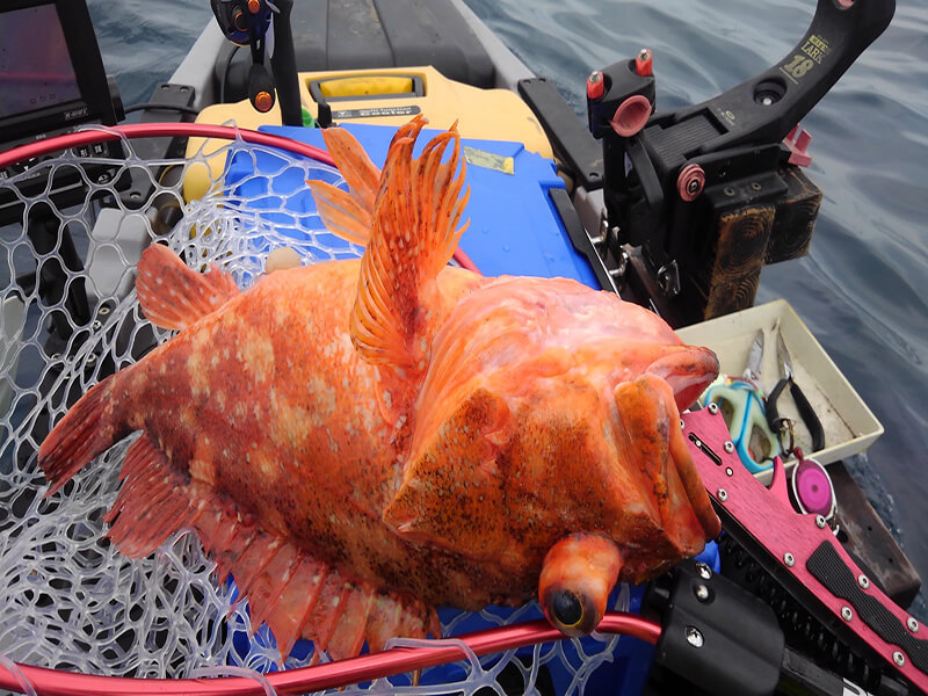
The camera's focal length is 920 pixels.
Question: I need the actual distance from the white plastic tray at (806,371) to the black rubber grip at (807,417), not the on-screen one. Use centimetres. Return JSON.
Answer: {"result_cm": 7.6}

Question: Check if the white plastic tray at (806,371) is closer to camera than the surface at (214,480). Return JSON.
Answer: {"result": false}

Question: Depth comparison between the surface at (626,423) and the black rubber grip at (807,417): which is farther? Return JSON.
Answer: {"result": "black rubber grip at (807,417)"}

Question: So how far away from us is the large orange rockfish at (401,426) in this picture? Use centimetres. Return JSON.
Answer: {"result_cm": 60.3}

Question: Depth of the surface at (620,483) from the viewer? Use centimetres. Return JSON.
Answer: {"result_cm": 53.1}

